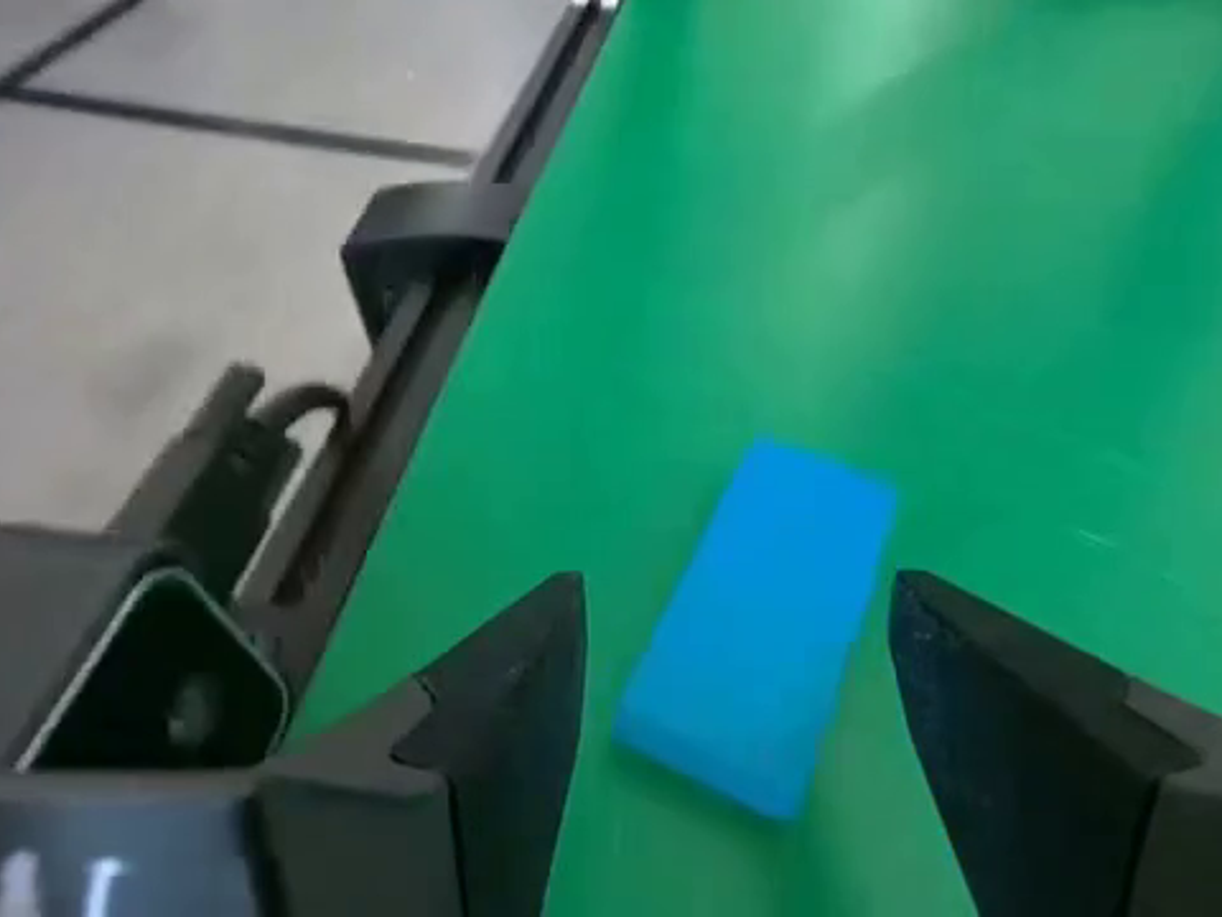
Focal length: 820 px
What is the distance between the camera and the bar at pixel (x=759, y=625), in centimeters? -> I'd estimate 13.1 cm.
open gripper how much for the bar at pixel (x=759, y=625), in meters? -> Around 0.029 m, I'd say.
